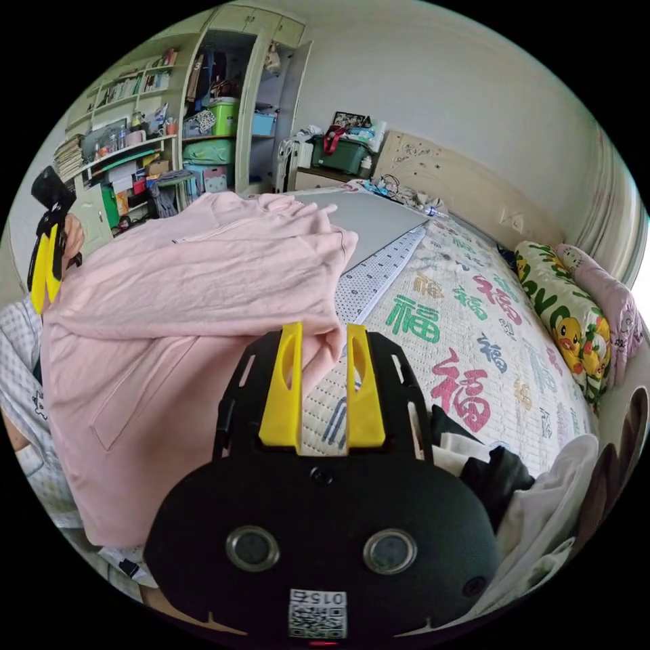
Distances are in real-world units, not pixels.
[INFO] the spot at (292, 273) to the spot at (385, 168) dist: 2.096 metres
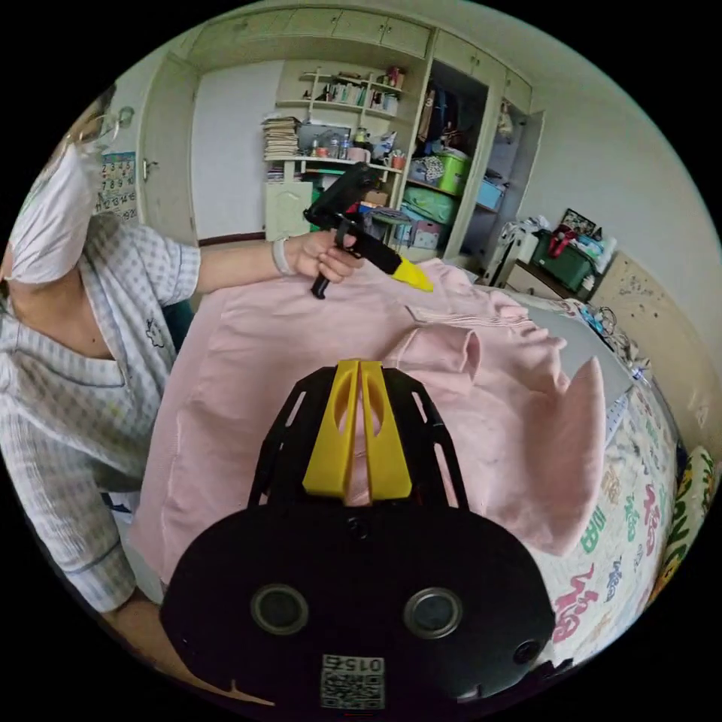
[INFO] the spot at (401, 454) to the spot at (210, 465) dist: 0.185 metres
